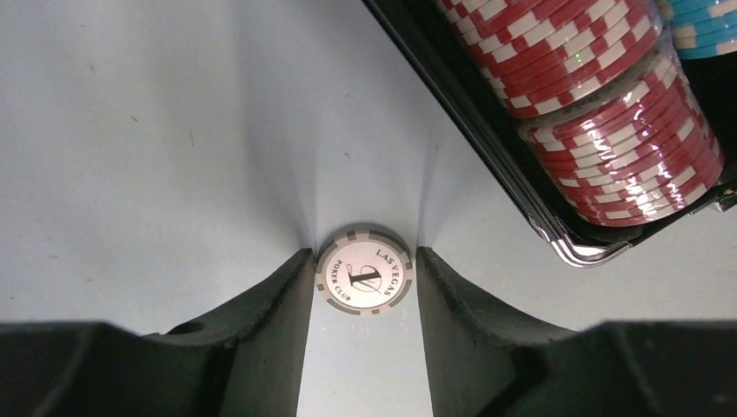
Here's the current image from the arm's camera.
camera to the surface at (357, 19) distance pls
Give it in millimetres. Leave out the unit.
Answer: 118
How far back is the surface at (380, 381) relative to the surface at (356, 234), as seen by the camera? Give it in millimetres. Leave out the unit.
Answer: 34
From the camera, how far is the surface at (237, 286)? Give it in millimetres. Leave out the unit.
Answer: 156
Distance between the surface at (171, 106) and the surface at (427, 35) please
Give it in millimetres. Leave out the unit.
Answer: 90
Say how far the surface at (357, 19) is from the surface at (380, 381). Give it in millimetres. Leave out the unit.
Answer: 157
